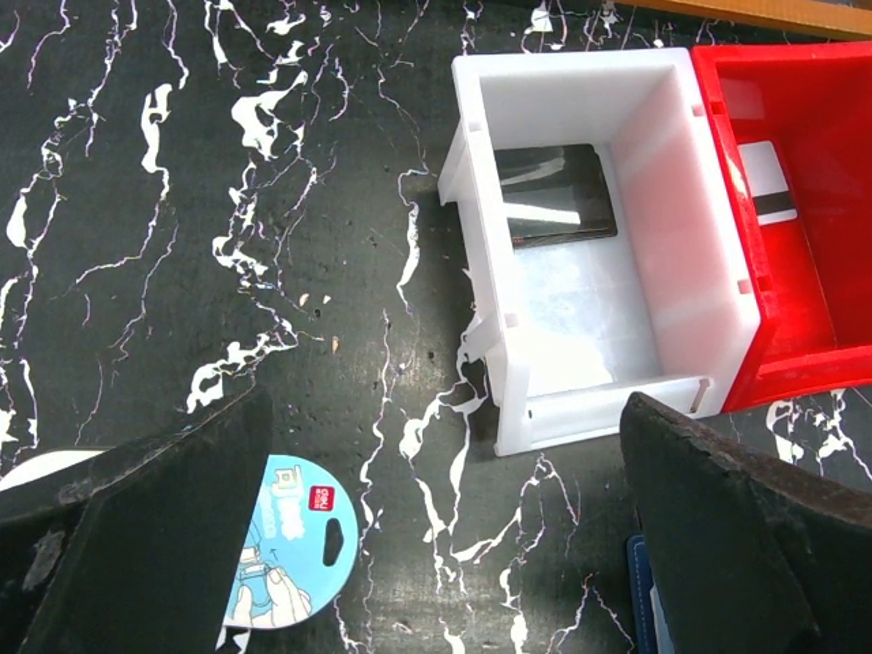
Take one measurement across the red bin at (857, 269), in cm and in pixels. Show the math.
True size ~ 18.0 cm
Edge pixels: (819, 46), (850, 385)
Size in pixels = sqrt((850 - 819)**2 + (385 - 46)**2) = 340 px
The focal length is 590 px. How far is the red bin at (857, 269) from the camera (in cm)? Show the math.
Depth = focal length * true size / size in pixels = 590 * 18.0 / 340 = 31.2 cm
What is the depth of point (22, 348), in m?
0.282
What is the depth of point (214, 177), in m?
0.314
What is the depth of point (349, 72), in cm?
34.0
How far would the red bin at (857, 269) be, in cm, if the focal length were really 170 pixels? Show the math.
Depth = focal length * true size / size in pixels = 170 * 18.0 / 340 = 9.0 cm
